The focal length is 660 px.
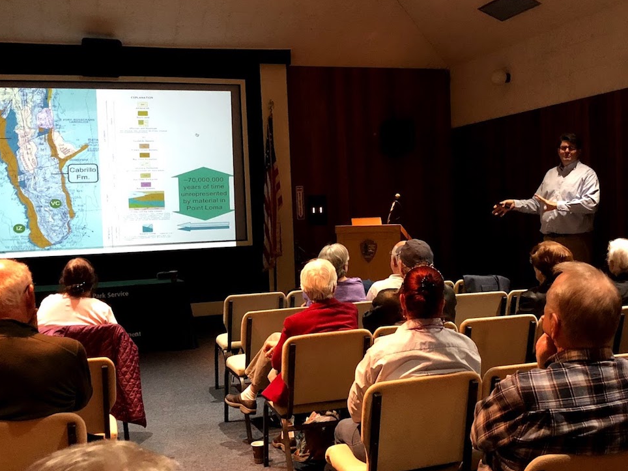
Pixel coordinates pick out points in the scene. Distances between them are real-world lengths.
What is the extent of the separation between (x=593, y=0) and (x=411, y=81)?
2.94m

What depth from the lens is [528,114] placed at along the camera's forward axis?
7.57m

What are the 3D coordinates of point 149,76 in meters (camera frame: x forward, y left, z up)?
(7.70, 1.91, 1.85)

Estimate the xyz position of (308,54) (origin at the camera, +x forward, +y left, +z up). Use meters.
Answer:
(8.41, 0.07, 2.30)

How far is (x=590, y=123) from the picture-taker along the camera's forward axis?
6.71 m

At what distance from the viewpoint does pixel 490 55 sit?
27.1ft

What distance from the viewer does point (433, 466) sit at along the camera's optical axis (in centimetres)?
239

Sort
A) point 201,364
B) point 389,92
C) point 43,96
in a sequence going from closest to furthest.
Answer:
1. point 201,364
2. point 43,96
3. point 389,92

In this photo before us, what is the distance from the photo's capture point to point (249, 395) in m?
3.72

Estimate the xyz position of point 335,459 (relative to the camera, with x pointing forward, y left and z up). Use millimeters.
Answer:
(2521, -81, -854)

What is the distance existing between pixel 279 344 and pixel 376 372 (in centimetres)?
95

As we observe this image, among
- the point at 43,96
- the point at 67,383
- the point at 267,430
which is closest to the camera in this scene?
the point at 67,383

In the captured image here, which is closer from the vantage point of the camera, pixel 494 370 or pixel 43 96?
pixel 494 370

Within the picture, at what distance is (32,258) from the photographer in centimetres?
730

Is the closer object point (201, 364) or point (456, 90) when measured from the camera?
point (201, 364)

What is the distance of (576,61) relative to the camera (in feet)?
22.5

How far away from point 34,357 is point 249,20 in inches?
248

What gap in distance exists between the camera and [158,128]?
765cm

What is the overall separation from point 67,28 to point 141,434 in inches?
195

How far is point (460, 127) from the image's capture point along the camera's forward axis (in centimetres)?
901

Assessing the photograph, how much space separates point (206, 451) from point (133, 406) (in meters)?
0.50

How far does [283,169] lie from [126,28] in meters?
2.47

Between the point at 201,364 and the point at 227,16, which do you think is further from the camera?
the point at 227,16
